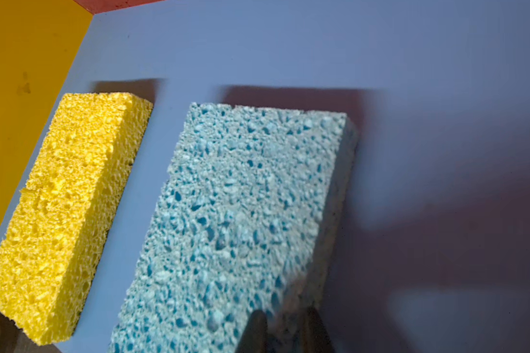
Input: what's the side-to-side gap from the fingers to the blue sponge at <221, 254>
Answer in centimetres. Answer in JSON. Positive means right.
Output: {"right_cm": -1.8}
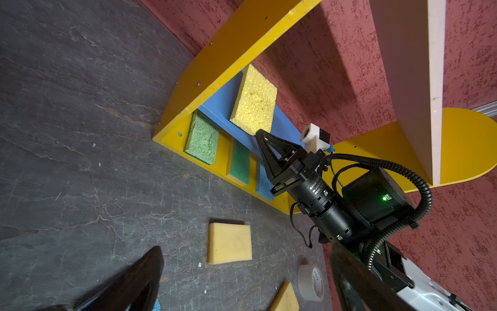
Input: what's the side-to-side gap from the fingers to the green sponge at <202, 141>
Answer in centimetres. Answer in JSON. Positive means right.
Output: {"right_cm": -9.6}
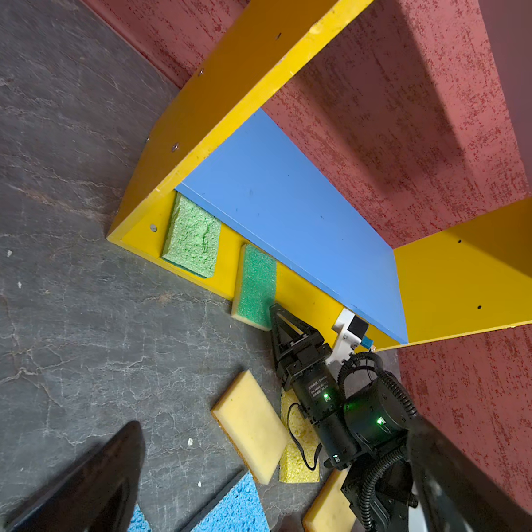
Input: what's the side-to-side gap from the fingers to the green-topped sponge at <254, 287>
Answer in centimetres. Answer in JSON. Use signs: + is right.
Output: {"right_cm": -2.9}
